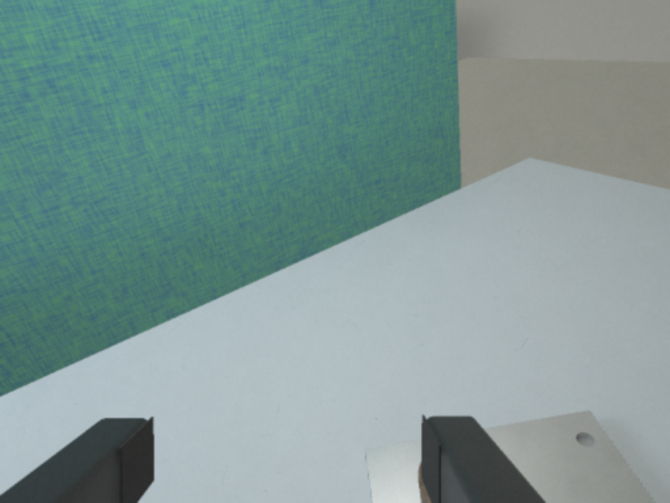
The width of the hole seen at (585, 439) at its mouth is 1.0 cm.
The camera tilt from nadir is 60°.
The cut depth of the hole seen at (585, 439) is 0.4 cm.
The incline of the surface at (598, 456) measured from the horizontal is 0°.
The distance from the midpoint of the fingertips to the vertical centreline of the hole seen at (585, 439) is 16.9 cm.
